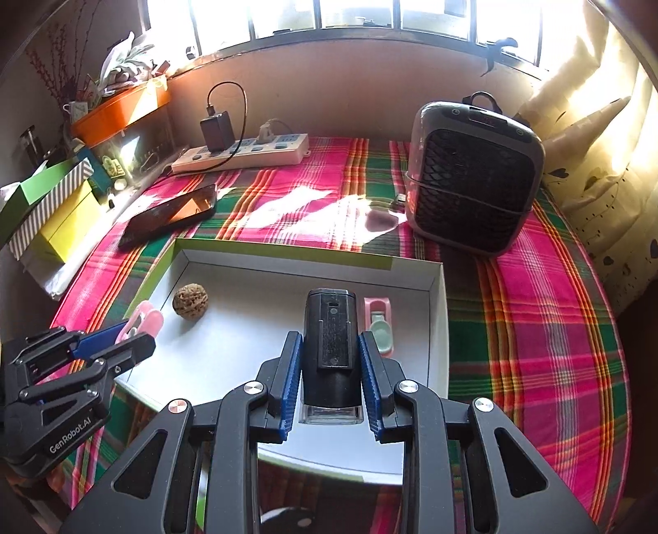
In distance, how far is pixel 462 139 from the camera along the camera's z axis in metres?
0.147

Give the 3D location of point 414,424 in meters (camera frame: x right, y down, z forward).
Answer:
(0.025, 0.043, 0.061)

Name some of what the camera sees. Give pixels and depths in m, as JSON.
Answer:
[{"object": "small grey heater", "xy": [472, 181], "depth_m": 0.164}]

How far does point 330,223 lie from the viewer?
258 mm

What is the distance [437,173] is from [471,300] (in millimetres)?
109

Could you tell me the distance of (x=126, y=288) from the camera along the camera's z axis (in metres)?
0.228

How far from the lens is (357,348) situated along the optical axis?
0.367ft

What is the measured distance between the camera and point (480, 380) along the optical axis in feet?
0.483

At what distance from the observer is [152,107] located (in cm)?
35.3

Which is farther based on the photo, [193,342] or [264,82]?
[264,82]

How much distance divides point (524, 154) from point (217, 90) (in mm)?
566

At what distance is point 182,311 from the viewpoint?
179mm

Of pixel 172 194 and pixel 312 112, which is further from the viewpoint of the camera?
pixel 312 112

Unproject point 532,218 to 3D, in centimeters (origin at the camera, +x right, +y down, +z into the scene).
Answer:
(28.3, -7.9, 25.7)

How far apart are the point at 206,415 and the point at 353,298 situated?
8.7cm

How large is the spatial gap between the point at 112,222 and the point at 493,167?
0.552 meters

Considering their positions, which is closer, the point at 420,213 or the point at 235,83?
the point at 420,213

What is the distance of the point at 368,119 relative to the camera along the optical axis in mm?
408
